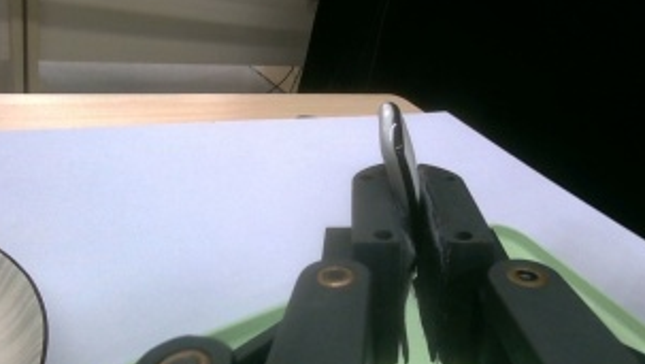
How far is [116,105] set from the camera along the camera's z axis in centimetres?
48.5

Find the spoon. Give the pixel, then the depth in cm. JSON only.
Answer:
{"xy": [397, 145], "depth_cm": 9.5}

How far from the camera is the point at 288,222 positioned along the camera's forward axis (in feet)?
1.195

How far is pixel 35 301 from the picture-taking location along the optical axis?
0.703 ft

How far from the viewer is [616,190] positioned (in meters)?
1.093

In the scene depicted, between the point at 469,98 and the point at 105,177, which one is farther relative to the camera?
the point at 469,98

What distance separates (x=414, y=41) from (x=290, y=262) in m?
1.337

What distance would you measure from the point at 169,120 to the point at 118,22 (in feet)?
3.671

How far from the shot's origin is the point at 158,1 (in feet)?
4.766

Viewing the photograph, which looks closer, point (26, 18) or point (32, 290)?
point (32, 290)

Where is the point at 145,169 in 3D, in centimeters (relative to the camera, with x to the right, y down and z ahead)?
(-13.5, -1.0, 36.9)

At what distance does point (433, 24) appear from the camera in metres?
1.449

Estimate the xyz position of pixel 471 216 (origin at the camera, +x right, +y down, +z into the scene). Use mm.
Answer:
(28, 6, 84)

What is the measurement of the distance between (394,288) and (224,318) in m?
0.215

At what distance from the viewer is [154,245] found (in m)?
0.305

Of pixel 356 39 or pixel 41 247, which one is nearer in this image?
pixel 41 247

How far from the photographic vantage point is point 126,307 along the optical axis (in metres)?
0.261

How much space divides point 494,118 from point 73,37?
4.075ft
